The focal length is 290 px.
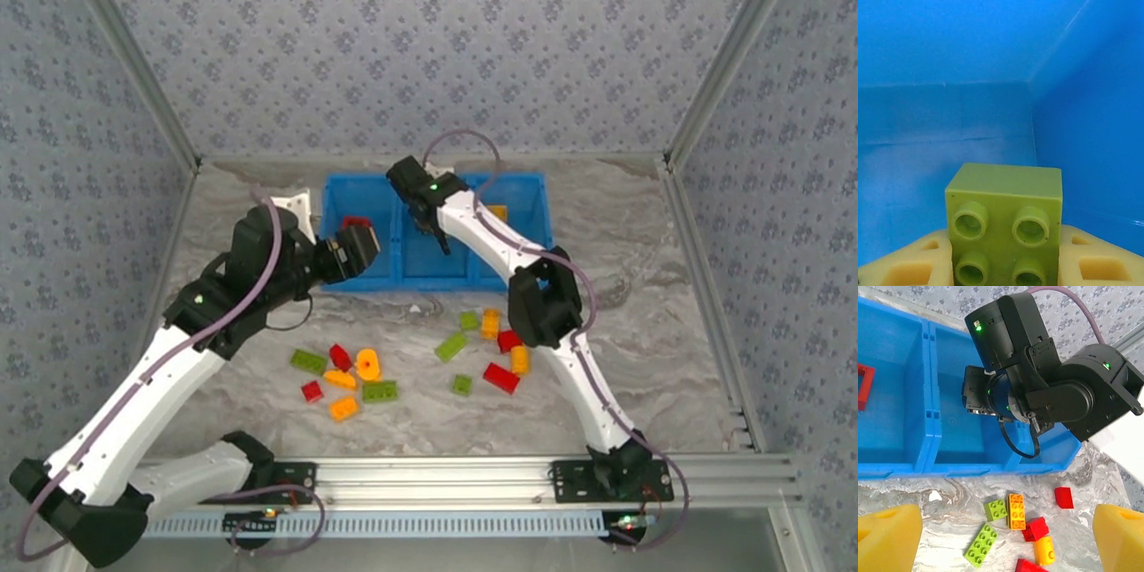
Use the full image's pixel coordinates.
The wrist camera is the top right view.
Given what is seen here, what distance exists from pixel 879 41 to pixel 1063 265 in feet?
0.351

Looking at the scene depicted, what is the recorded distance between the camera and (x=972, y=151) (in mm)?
164

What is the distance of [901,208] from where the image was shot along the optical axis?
15.5 cm

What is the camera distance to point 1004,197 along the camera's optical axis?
0.074 m

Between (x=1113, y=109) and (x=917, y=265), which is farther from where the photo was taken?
(x=1113, y=109)

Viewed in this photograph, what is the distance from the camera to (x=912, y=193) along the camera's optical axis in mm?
156

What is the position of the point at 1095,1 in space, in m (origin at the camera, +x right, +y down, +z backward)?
(0.032, -0.048, -0.096)

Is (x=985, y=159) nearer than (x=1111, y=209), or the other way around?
(x=1111, y=209)

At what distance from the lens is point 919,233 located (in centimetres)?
15.4

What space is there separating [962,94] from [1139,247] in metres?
0.117

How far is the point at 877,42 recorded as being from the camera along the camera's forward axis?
0.118 m

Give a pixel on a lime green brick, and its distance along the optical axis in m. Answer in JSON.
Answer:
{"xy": [1003, 232], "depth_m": 0.077}

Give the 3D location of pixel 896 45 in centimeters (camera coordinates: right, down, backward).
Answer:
(-4.4, -4.2, -12.1)

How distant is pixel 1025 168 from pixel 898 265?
0.044 m

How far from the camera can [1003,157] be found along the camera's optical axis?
0.547ft

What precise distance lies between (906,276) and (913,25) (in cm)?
8.6

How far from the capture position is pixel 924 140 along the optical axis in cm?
16.1

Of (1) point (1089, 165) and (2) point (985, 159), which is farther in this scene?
(2) point (985, 159)
